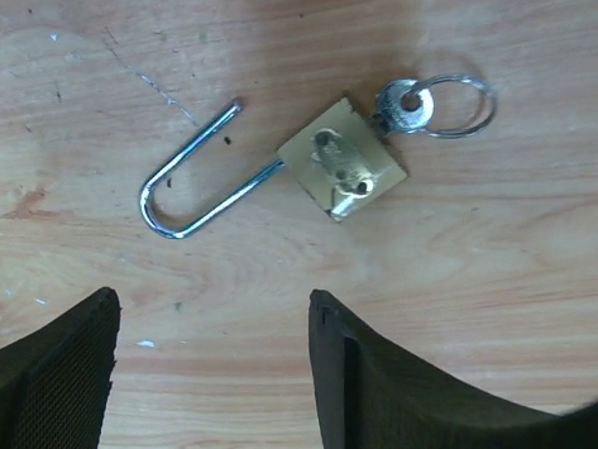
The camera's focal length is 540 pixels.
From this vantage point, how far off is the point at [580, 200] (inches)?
Looks like 6.6 in.
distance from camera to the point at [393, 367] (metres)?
That's 0.093 m.
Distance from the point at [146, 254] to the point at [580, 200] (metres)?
Close to 0.140 m.
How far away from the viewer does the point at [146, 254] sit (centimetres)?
It's about 19.3 cm away.
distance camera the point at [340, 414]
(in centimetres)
I'd say 10.5 cm.
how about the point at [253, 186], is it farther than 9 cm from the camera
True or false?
True.
